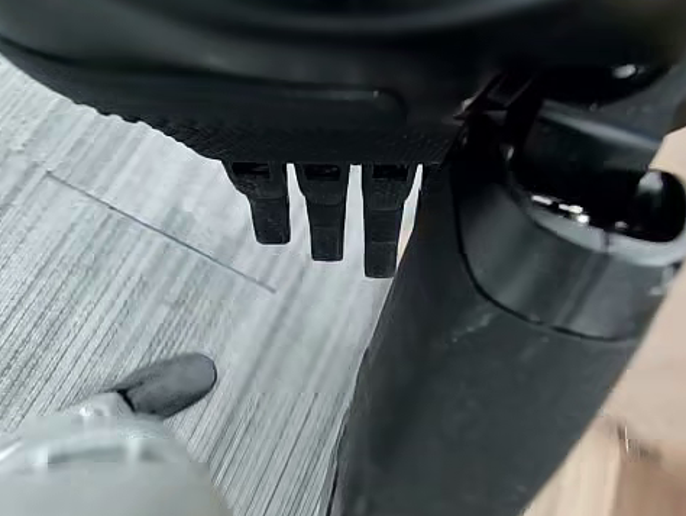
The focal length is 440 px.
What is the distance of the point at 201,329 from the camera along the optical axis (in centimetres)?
60.3

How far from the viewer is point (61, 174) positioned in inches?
23.10

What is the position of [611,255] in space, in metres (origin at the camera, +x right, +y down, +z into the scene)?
(0.033, 0.000, 0.052)

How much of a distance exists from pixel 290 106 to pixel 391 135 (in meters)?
0.017

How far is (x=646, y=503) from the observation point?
27.50 inches

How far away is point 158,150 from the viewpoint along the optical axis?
0.632 meters

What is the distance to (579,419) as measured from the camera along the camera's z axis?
0.216 ft

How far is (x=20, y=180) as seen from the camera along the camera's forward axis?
57.1cm

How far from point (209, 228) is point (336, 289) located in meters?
0.204

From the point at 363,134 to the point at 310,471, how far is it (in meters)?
0.625

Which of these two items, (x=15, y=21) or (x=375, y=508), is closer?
(x=15, y=21)

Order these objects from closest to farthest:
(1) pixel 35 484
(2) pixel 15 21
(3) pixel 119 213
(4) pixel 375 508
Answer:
(2) pixel 15 21, (4) pixel 375 508, (1) pixel 35 484, (3) pixel 119 213

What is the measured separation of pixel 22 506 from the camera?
184 mm

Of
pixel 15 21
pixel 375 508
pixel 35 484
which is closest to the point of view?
pixel 15 21

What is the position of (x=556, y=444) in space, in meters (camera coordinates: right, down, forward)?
(0.034, 0.029, 0.068)

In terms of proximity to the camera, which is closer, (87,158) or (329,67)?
(329,67)

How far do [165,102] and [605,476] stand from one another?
847 millimetres

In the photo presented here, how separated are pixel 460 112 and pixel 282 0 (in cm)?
2.8

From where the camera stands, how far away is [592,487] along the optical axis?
0.673 meters

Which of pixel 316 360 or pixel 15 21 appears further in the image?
pixel 316 360

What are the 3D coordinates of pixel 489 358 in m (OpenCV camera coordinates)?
(0.021, 0.015, 0.063)

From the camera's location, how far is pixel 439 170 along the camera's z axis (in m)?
0.072

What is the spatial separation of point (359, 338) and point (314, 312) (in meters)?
0.080
